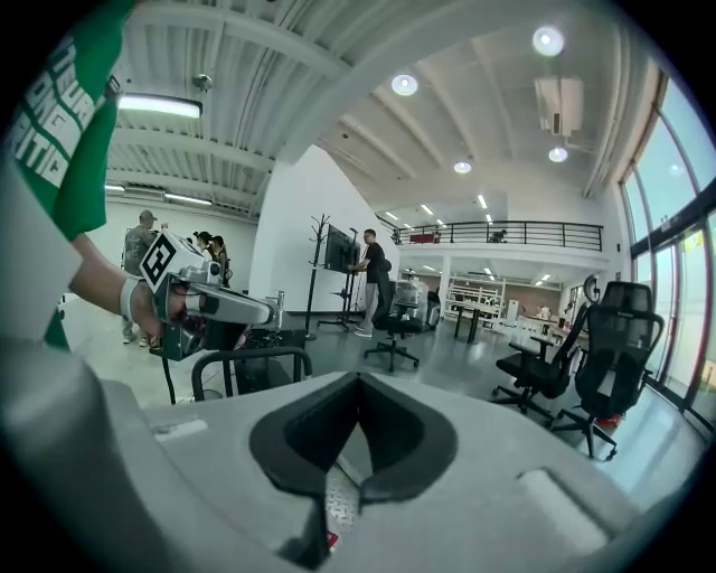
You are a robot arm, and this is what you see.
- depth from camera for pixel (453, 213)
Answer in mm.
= 5814
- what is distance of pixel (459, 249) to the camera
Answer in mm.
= 5234
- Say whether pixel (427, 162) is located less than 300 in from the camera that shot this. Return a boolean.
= true
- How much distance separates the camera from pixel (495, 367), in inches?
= 72.8
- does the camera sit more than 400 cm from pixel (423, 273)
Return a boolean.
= true
